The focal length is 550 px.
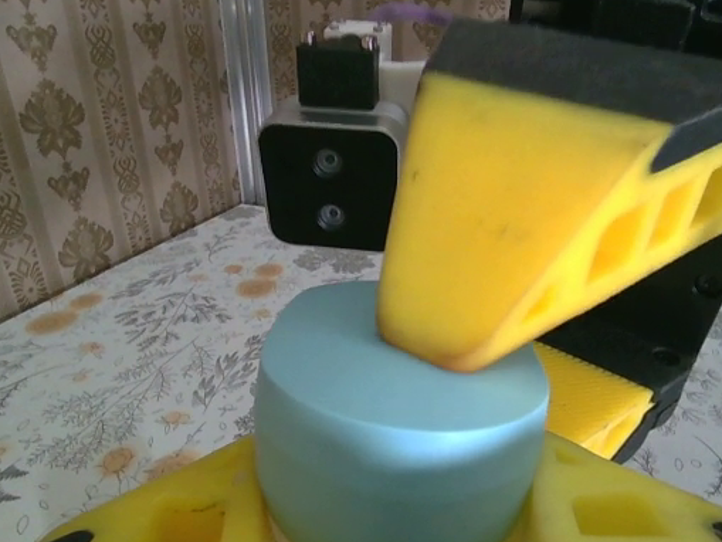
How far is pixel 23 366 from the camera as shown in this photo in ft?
1.45

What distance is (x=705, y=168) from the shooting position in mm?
70

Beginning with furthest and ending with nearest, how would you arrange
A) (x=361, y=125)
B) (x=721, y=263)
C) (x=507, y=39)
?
(x=361, y=125), (x=721, y=263), (x=507, y=39)

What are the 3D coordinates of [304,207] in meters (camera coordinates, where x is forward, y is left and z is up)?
(0.167, 0.017, 0.019)

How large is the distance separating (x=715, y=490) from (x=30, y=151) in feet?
1.98

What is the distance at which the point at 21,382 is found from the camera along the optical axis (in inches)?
16.73

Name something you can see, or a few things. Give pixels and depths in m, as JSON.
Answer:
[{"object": "light-blue charging case", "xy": [400, 468], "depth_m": 0.059}]

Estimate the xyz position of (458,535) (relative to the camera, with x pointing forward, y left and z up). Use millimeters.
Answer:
(62, -11, -30)

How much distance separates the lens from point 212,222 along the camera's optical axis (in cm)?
72.8

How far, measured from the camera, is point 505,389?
0.220 feet

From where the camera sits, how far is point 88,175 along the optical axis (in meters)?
0.58

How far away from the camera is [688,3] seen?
0.333 feet

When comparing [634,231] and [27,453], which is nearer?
[634,231]

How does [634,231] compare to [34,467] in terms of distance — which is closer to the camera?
[634,231]

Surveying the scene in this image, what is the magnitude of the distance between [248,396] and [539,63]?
36.1 centimetres

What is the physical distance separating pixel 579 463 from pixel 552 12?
0.327 ft

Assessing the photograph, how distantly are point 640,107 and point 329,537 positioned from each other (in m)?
0.06

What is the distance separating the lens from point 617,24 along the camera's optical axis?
0.11 meters
